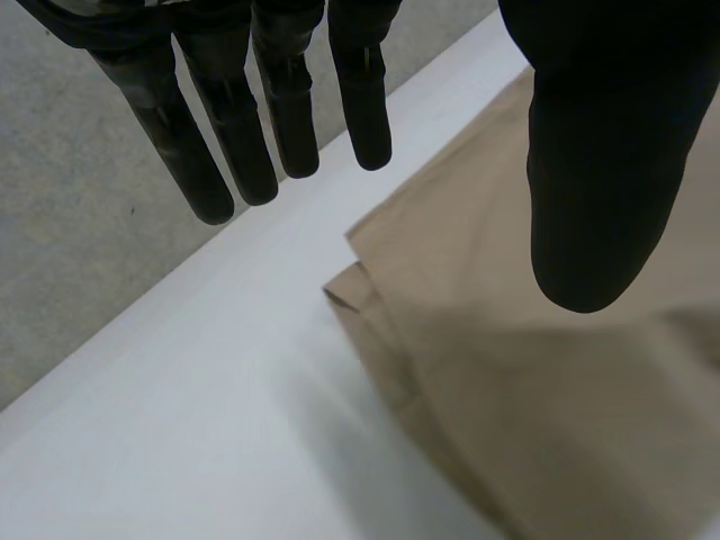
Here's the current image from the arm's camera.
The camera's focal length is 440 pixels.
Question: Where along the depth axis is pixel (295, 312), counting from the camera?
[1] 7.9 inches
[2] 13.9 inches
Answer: 2

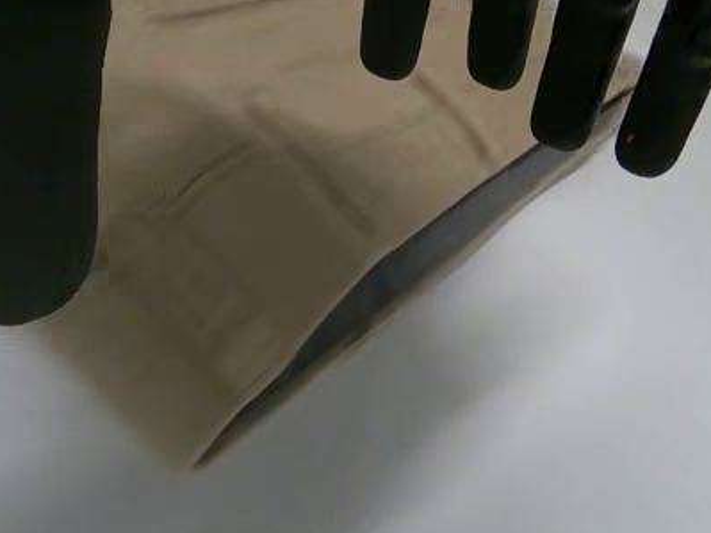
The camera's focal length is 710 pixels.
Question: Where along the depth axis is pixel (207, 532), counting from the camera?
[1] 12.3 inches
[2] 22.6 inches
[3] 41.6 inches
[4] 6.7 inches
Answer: 4

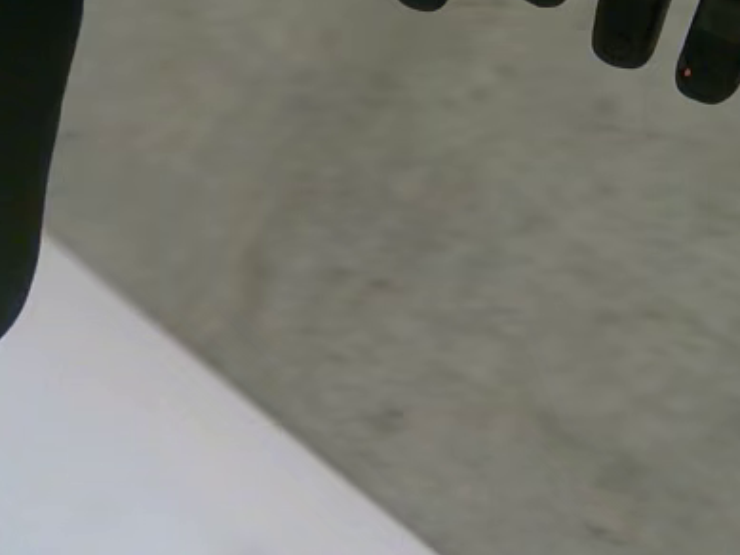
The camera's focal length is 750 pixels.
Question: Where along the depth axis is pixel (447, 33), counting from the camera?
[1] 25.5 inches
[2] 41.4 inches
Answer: 1

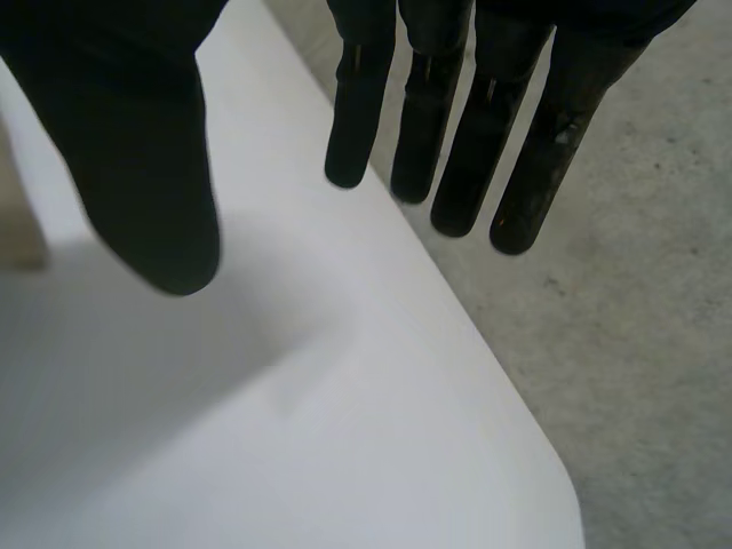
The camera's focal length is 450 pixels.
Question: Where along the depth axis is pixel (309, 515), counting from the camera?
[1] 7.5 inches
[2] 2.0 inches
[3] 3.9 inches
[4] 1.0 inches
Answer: 1

